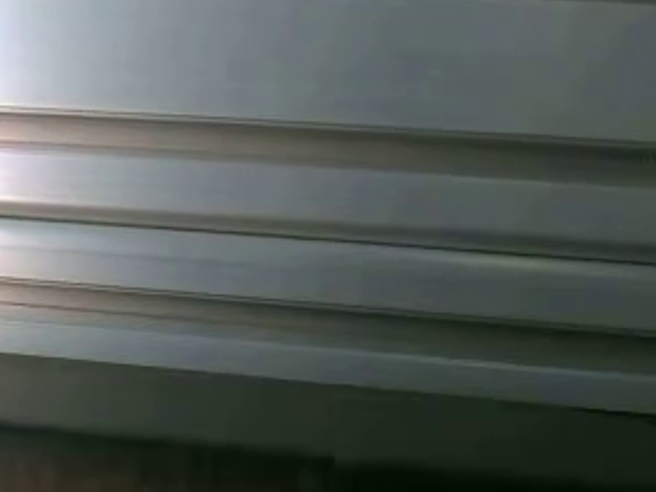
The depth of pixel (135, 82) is 8 inches.
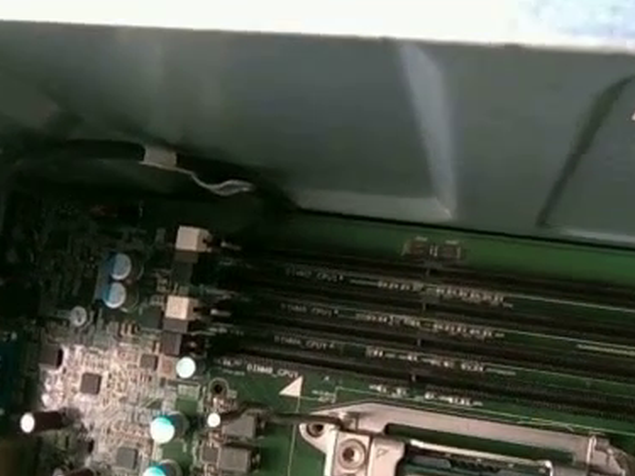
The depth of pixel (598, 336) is 7 inches.
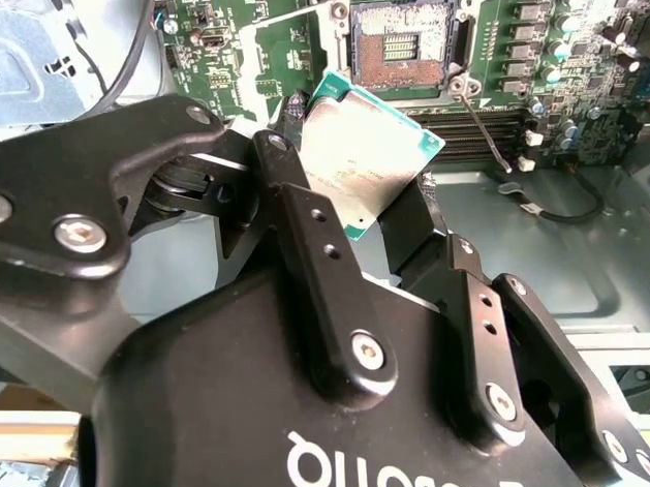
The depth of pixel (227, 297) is 3 inches.
